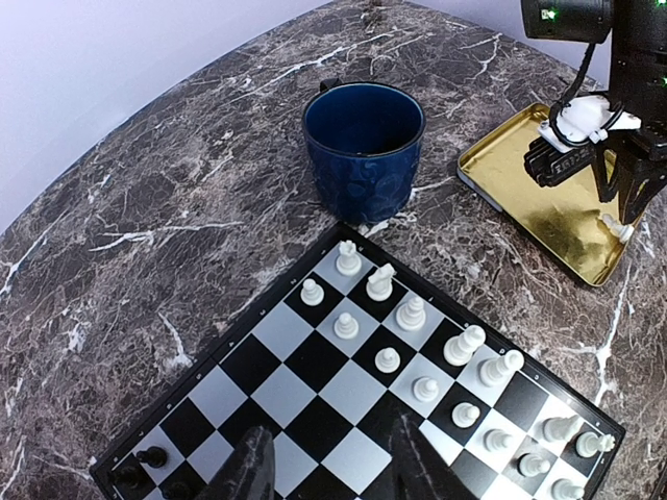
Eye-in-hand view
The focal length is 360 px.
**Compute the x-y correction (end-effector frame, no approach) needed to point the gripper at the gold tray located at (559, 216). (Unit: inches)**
8.4 in right and 0.1 in up

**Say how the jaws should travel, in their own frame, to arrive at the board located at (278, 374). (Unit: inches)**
1.3 in left, 3.1 in down and 4.3 in forward

